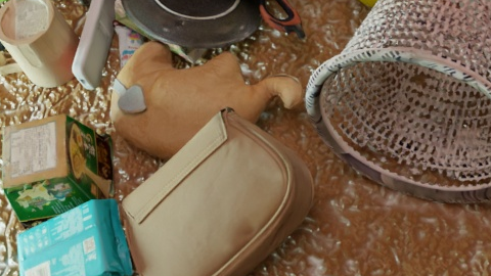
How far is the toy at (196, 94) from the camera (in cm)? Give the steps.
Endpoints: (115, 82), (301, 105)
Real span ~ 21.5 cm
Apparent span = sqrt((301 - 115)**2 + (105 - 82)**2) = 187 px
Focal length ~ 940 px
Distance from the camera = focal length * real span / apparent span = 940 * 21.5 / 187 = 108.1 cm
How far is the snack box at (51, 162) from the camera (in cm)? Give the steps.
Endpoints: (2, 169), (112, 169)
Real span ~ 12.7 cm
Apparent span = 112 - 2 = 110 px
Distance from the camera = focal length * real span / apparent span = 940 * 12.7 / 110 = 108.5 cm
